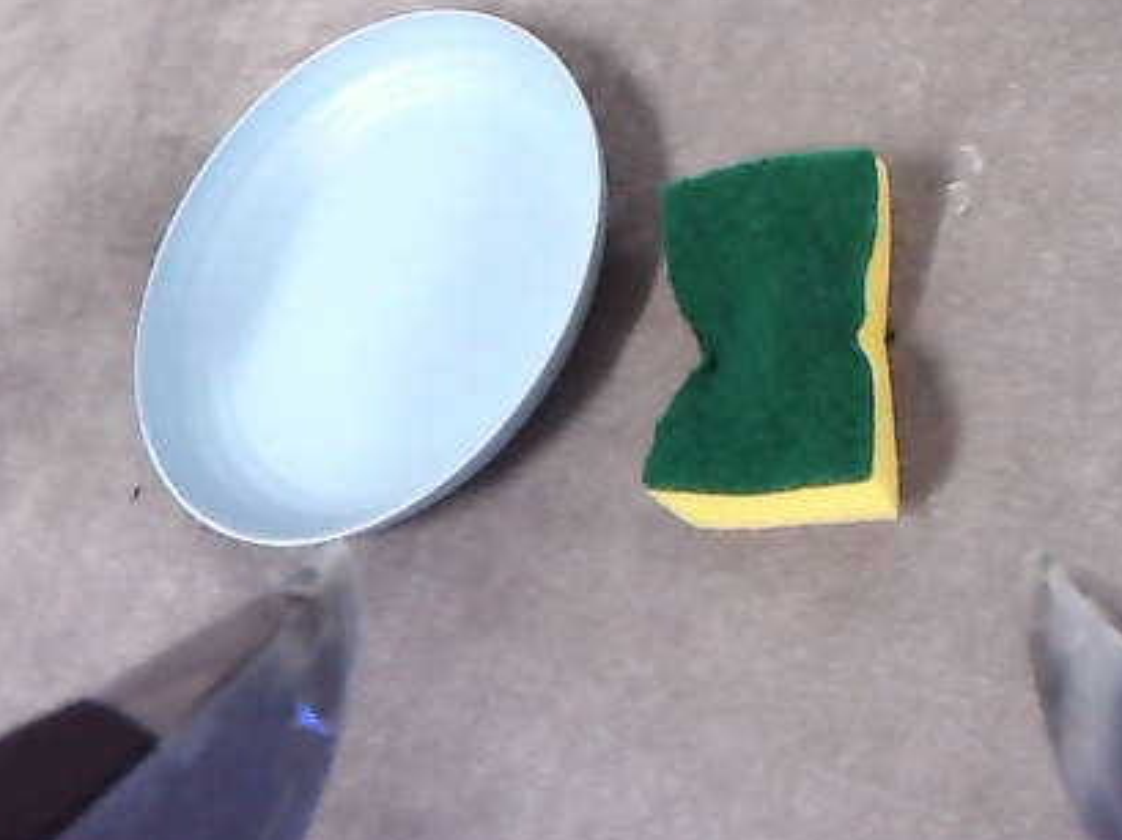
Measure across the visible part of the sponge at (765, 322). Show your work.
Physical size ~ 10.3 cm
Edges: (760, 160), (773, 525)
Size in pixels = sqrt((773 - 760)**2 + (525 - 160)**2) = 365 px
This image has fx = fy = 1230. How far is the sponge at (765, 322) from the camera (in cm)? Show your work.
Distance = focal length * physical size / size in pixels = 1230 * 10.3 / 365 = 34.7 cm
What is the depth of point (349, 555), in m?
0.418
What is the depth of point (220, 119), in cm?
53.5
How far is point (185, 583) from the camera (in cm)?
44.8
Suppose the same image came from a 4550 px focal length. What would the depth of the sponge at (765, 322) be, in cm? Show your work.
Distance = focal length * physical size / size in pixels = 4550 * 10.3 / 365 = 128.4 cm
